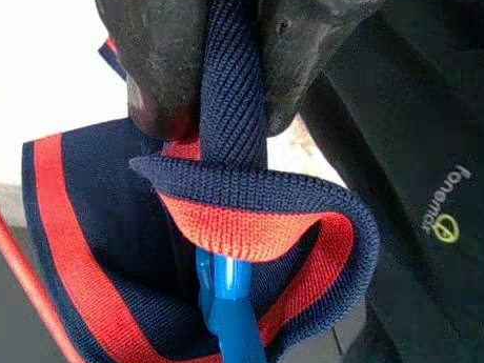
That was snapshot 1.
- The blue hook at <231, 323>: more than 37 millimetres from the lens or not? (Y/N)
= Y.
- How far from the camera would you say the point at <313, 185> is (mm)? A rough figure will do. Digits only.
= 63
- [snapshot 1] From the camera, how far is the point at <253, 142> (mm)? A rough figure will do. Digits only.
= 64
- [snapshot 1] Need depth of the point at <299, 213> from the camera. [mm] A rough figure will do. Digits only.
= 67
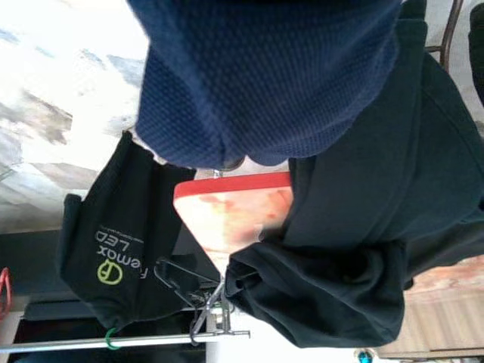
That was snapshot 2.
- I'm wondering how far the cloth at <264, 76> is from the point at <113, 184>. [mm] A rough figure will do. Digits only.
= 977
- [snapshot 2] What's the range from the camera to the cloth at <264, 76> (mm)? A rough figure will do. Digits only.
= 76
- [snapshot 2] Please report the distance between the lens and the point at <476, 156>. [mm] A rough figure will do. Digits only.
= 209
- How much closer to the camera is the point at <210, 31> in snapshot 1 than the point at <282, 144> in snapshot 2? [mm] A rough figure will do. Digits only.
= 43
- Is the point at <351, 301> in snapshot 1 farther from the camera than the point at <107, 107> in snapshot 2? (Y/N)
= N.
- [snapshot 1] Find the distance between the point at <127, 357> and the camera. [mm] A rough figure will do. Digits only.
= 107
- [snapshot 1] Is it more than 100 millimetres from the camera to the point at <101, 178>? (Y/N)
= Y.
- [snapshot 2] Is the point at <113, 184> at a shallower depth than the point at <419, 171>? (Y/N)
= N.
